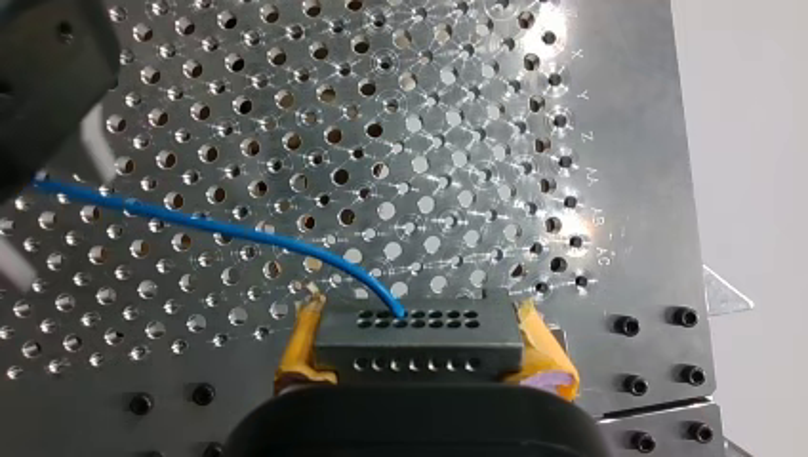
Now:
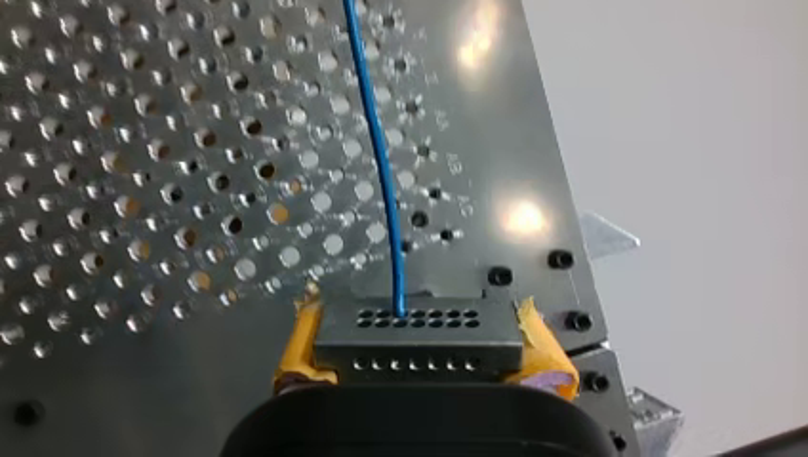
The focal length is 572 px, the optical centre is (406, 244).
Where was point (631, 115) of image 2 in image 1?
[765, 187]
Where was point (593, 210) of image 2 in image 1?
[716, 271]
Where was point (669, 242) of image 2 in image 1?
[782, 310]
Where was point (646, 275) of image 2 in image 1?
[756, 337]
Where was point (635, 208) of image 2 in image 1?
[755, 274]
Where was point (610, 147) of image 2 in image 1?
[741, 215]
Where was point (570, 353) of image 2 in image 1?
[679, 402]
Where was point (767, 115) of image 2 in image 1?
out of view
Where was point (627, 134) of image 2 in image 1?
[759, 204]
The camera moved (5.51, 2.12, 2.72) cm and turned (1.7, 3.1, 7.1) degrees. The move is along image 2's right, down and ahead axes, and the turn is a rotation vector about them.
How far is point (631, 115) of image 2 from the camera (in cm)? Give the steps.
Same point in image 1: (765, 187)
Lens distortion: small
Without the rotation = (765, 187) rotated by (-1.7, -3.1, -7.1) degrees = (714, 165)
Shift in x = 714 - 631 = 83 px
Pixels from centre = 714 - 406 = 308 px
Depth = (focal length * move right - pixels from centre * move ahead) / shift = (572 * 5.51 - 308 * 2.72) / 83 = (3151.72 - 837.76) / 83 = 2313.96 / 83 = 27.9 cm
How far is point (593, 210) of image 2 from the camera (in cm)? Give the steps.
Same point in image 1: (716, 271)
Lens distortion: small
Without the rotation = (716, 271) rotated by (-1.7, -3.1, -7.1) degrees = (679, 251)
Shift in x = 679 - 593 = 86 px
Pixels from centre = 679 - 406 = 273 px
Depth = (focal length * move right - pixels from centre * move ahead) / shift = (572 * 5.51 - 273 * 2.72) / 86 = (3151.72 - 742.56) / 86 = 2409.16 / 86 = 28.0 cm
